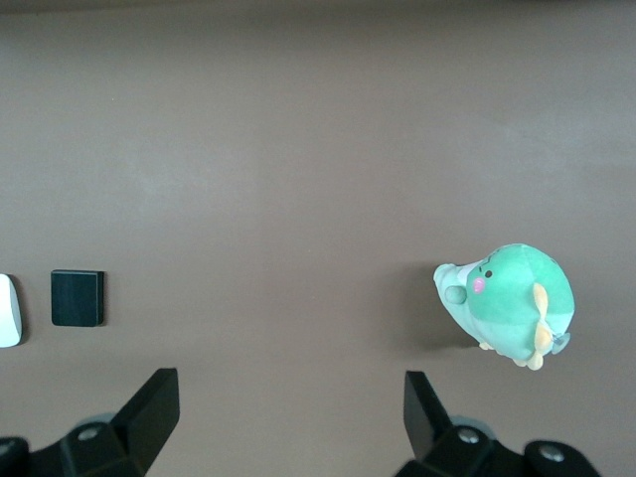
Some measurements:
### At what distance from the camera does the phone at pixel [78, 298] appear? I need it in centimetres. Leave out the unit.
57.2

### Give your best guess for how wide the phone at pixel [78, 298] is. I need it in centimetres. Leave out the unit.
7.9

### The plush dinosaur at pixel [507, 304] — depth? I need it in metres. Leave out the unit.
0.391

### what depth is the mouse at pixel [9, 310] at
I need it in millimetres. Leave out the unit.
570

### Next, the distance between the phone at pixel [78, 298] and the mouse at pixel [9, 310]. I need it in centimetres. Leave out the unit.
10.4

